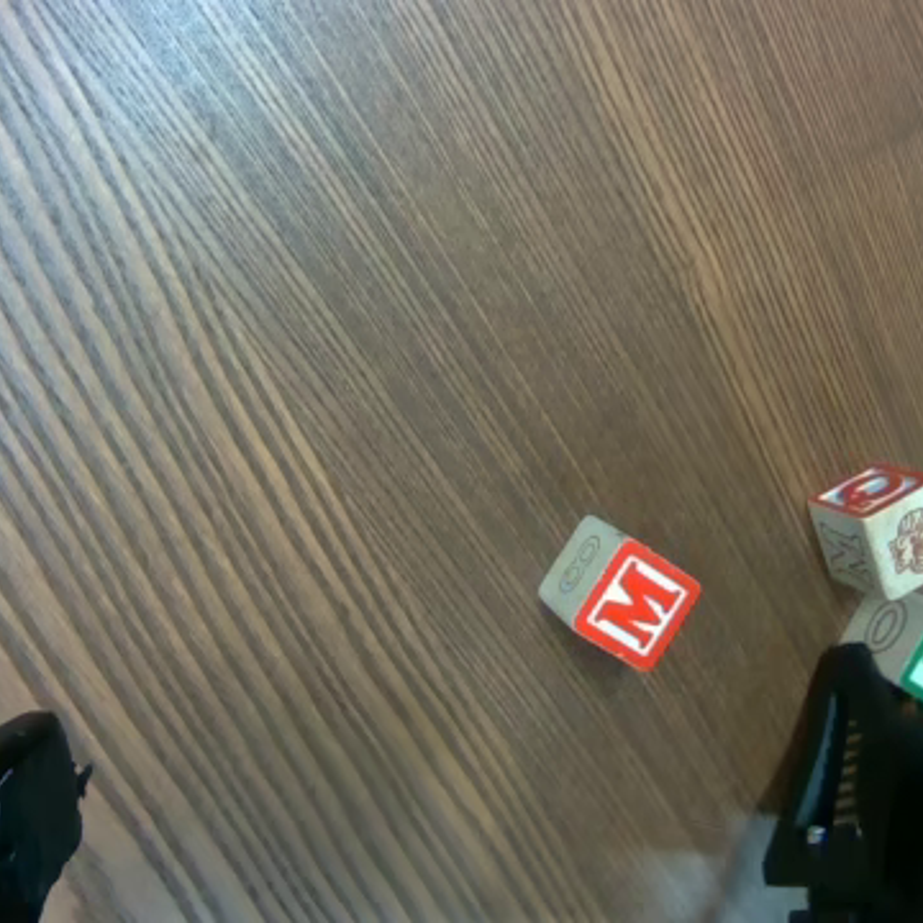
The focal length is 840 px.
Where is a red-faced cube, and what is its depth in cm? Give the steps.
Pixel: (619, 593)
Edges: (560, 557), (675, 630)
Size in the image = √((675 - 560)² + (630 - 557)²) = 136 px
Physical size ≈ 3.9 cm
Distance = focal length · physical size / size in the image = 840 · 3.9 / 136 = 24.1 cm
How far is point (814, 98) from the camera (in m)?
0.257
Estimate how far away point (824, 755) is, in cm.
27.8
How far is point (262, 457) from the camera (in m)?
0.233
